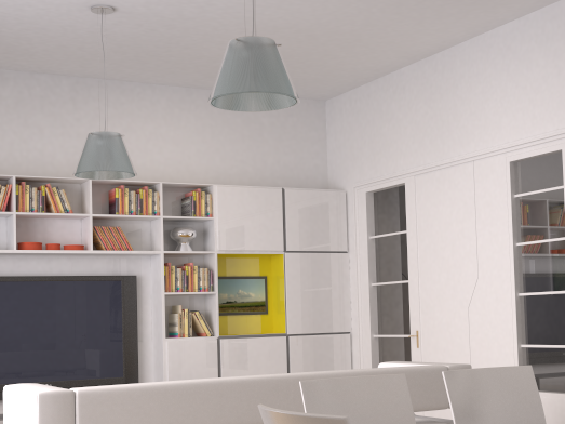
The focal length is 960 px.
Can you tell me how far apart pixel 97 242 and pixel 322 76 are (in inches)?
105

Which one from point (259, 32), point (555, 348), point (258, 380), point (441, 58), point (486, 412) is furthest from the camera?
point (441, 58)

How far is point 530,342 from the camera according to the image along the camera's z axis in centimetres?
747

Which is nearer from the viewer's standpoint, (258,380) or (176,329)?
(258,380)

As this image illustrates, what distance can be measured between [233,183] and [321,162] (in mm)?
1065

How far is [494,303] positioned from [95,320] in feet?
11.9

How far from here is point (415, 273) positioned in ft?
28.9

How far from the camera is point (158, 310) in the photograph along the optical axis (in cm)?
903

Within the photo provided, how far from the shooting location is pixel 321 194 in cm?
983

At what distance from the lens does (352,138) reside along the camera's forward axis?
9906 mm

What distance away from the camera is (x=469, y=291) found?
811 cm

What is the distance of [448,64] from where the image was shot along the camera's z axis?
8.48m

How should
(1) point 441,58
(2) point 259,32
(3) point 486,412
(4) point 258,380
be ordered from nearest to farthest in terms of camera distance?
(3) point 486,412
(4) point 258,380
(2) point 259,32
(1) point 441,58

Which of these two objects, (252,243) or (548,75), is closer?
(548,75)

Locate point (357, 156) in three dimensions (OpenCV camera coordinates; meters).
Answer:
(0.77, -0.57, 9.82)

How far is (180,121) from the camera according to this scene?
31.6 ft

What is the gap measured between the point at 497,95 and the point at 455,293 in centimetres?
174

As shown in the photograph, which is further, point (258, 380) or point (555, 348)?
point (555, 348)

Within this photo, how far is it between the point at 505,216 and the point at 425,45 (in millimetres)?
1723

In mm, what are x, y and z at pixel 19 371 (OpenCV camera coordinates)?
(-2308, 1406, 8486)

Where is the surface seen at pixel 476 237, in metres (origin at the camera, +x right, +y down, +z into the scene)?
(1.65, 0.22, 8.05)

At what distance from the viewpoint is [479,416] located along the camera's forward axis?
12.7ft

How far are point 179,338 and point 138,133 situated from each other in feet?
6.67
